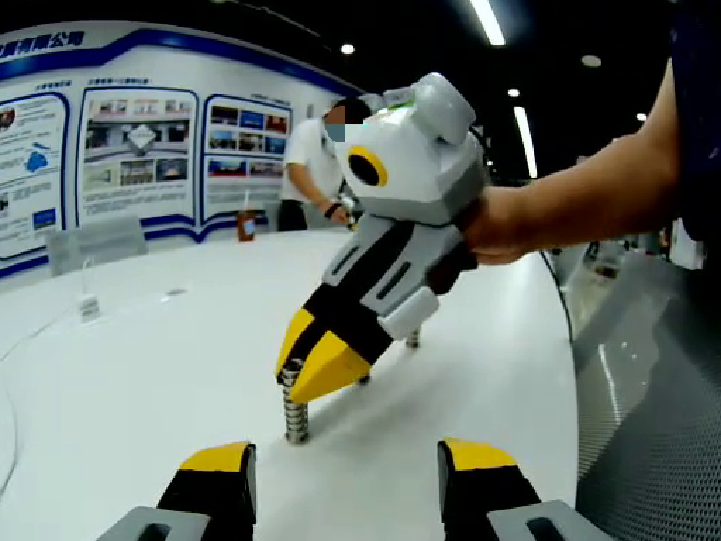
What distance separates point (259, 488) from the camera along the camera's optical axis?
133 mm

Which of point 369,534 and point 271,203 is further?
point 271,203

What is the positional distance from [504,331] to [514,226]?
0.246 metres

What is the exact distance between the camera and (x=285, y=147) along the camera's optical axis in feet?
8.929

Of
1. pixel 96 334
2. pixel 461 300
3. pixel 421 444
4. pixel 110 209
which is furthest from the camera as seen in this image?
pixel 110 209

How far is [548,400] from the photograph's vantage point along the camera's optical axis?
0.223 m

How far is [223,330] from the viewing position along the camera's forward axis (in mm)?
337

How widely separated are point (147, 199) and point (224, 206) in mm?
713

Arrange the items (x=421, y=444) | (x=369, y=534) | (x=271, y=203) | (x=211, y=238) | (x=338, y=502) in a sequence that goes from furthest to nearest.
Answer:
(x=271, y=203)
(x=211, y=238)
(x=421, y=444)
(x=338, y=502)
(x=369, y=534)

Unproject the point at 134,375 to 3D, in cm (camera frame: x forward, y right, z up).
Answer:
(21.8, -22.2, -9.7)

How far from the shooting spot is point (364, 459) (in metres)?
0.165

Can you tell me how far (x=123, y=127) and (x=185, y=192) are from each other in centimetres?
76.4

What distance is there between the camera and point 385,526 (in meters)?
0.115

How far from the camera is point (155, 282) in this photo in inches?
20.88

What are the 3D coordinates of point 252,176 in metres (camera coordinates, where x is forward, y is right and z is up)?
(2.502, -0.958, 0.873)

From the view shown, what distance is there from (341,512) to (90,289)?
27.02 inches

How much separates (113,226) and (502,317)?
1.233m

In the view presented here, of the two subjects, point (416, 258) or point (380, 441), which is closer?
point (416, 258)

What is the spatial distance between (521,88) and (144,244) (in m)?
4.753

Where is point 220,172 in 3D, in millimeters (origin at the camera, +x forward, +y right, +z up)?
(2222, -1152, 854)

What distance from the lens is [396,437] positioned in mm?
187

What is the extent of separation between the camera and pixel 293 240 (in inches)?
44.34

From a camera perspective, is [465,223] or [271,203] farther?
[271,203]
